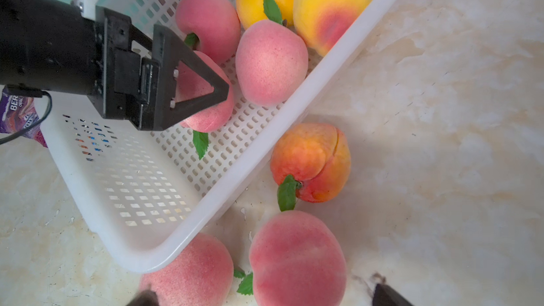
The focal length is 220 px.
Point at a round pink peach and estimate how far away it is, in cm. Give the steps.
Pixel: (298, 271)
Edge pixels: (252, 274), (346, 265)
Apparent span = sqrt((346 - 252)^2 + (274 - 265)^2) = 94 px
Actual span: about 7.1 cm
Distance = focal length * actual span / apparent span = 220 * 7.1 / 94 = 16.6 cm
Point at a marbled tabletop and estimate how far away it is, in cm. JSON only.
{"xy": [469, 154], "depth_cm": 21.0}
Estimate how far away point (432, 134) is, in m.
0.22
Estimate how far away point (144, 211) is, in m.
0.20
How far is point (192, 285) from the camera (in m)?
0.17
